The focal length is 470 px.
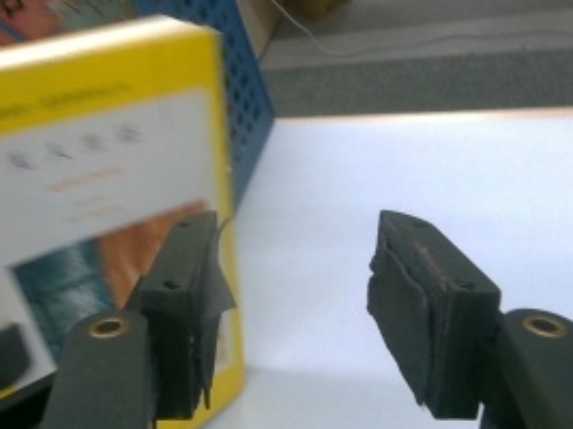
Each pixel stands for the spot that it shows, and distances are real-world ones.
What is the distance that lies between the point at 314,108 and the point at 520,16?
0.75m

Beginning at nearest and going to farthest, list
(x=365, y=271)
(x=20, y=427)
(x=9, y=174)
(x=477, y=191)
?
1. (x=20, y=427)
2. (x=9, y=174)
3. (x=365, y=271)
4. (x=477, y=191)

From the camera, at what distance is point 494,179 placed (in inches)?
13.82

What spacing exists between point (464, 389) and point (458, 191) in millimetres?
294

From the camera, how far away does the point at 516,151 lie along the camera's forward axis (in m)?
0.36

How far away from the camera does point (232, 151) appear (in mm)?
382

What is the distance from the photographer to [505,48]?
151.4 centimetres

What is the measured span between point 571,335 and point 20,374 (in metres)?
0.18

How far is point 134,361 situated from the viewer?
0.06 meters

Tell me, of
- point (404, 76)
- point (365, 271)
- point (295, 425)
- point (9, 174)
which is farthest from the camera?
point (404, 76)

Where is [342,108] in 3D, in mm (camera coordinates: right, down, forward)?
(177, -341, 1517)

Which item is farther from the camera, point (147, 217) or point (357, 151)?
point (357, 151)

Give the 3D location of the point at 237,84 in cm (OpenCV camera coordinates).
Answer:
(-4.1, -10.7, 38.5)

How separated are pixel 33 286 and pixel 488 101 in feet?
4.70

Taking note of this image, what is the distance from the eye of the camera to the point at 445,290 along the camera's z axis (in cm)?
7.2

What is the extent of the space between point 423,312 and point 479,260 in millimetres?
255

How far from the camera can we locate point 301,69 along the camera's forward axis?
171.7 cm

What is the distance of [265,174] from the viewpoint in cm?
41.3

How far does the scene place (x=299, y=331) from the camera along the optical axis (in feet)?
1.01

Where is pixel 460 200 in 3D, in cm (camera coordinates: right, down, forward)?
(12.5, -1.0, 34.6)

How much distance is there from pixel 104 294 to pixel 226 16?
0.850 ft

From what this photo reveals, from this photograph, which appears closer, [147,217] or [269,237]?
[147,217]

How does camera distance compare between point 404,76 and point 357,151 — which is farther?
point 404,76
